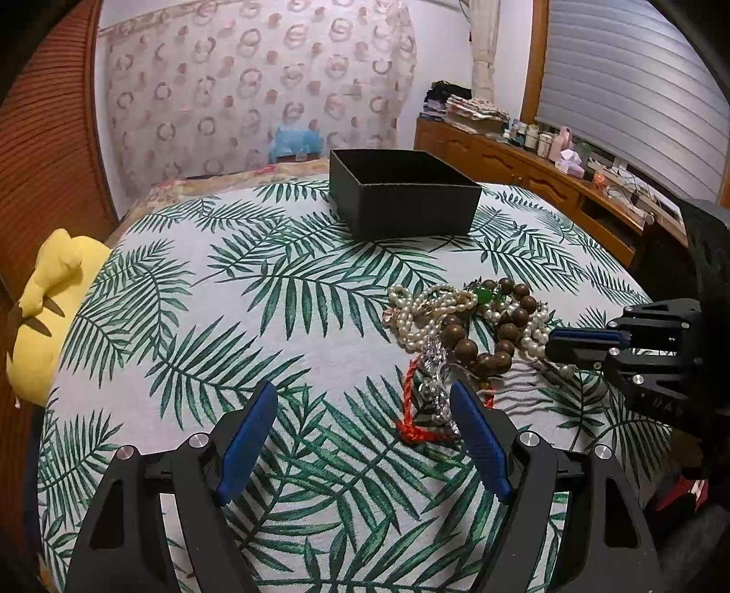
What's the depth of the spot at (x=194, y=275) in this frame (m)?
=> 0.206
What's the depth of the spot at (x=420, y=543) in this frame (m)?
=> 0.093
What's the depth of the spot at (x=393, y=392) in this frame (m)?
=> 0.150
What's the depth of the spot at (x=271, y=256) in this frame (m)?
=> 0.229
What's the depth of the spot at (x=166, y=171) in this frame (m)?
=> 1.473
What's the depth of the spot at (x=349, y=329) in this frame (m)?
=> 0.179
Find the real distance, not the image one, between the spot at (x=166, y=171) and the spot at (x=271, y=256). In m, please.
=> 2.076
